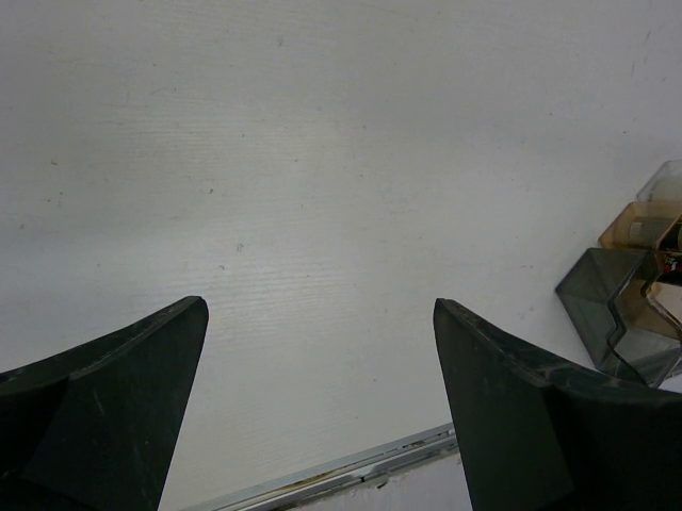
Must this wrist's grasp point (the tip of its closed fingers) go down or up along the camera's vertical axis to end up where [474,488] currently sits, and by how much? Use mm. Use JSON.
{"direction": "down", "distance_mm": 42}

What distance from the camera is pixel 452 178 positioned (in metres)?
0.383

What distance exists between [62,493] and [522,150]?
0.442 m

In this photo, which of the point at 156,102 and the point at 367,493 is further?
the point at 367,493

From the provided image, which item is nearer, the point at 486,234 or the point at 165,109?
the point at 165,109

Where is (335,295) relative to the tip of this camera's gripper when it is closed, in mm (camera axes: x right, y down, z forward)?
(7, 13, 201)

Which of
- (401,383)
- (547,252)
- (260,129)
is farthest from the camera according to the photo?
(547,252)

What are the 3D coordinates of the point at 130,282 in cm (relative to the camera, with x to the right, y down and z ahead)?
(-13.7, 1.6, 28.2)

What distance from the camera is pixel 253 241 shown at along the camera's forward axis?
1.027 ft

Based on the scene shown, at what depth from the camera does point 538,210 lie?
0.439 meters

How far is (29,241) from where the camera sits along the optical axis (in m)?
0.253

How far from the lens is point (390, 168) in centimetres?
35.3

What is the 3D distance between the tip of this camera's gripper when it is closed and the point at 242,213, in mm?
176

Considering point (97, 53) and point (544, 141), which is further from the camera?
point (544, 141)

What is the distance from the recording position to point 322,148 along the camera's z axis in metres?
0.325

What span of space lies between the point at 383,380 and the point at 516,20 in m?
0.357

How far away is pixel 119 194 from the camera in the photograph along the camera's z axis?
0.270 metres

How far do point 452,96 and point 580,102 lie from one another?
0.174m

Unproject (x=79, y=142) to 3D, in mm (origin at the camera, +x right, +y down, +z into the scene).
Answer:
(-157, -73, 256)

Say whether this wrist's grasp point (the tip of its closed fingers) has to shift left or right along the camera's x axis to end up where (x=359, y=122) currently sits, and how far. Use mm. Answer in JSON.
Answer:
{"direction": "right", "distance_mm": 27}

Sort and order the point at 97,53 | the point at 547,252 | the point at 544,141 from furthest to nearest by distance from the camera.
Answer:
the point at 547,252, the point at 544,141, the point at 97,53

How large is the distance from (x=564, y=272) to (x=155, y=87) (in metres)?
0.447

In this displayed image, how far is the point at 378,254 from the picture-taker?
1.190 ft

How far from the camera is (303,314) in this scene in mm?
341

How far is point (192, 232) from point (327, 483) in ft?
0.846

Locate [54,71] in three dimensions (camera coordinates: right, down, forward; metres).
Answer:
(-0.165, -0.111, 0.245)

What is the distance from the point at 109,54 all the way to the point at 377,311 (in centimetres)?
27.4
